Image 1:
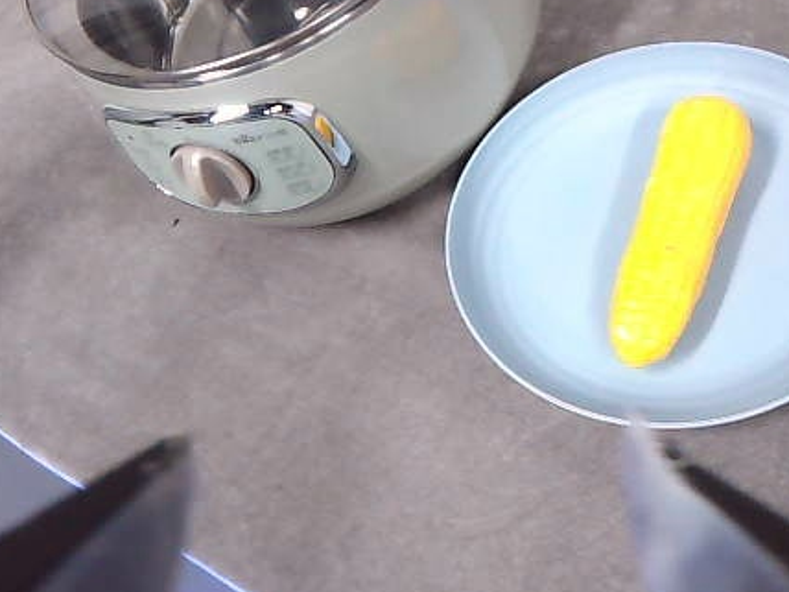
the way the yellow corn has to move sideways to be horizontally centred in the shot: left.
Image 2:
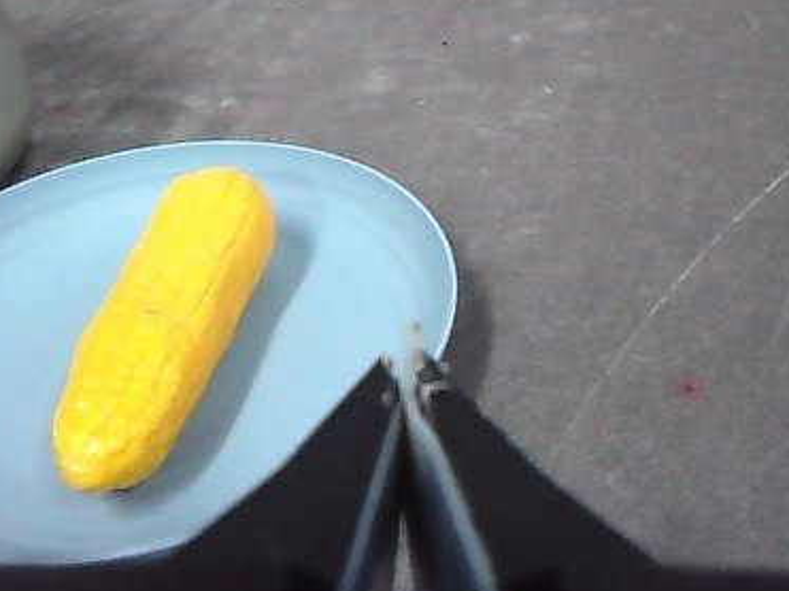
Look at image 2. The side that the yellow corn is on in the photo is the left.
